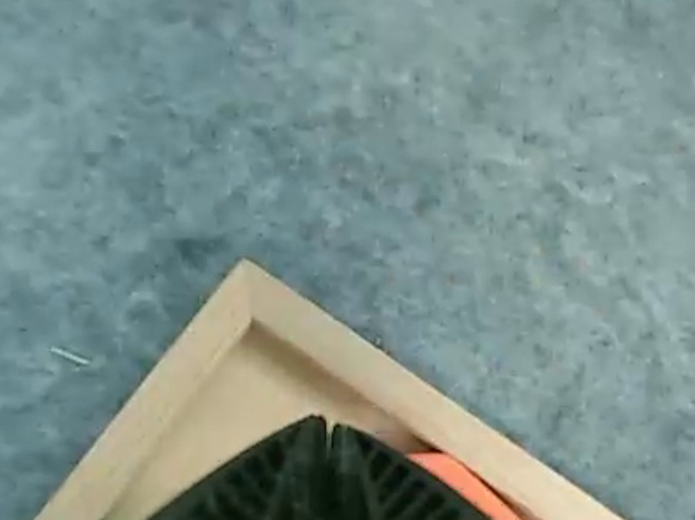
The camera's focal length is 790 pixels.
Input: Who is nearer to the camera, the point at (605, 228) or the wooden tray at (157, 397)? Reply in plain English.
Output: The wooden tray at (157, 397) is in front.
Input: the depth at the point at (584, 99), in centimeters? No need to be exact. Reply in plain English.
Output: Roughly 20 cm from the viewpoint.
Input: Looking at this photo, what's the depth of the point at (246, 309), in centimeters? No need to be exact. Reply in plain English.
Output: The point at (246, 309) sits about 17 cm away.
